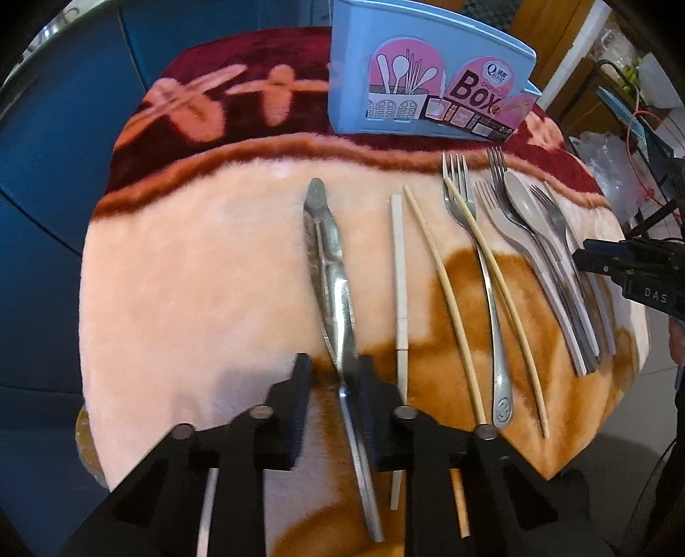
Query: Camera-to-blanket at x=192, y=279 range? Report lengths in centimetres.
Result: 13.0
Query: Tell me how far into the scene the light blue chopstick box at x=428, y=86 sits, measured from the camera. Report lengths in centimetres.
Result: 13.3
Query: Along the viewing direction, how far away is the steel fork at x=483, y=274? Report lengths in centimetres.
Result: 14.3
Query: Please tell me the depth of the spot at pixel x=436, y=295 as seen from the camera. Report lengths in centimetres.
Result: 13.9
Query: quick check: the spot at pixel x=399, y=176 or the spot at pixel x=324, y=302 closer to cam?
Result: spot at pixel x=324, y=302
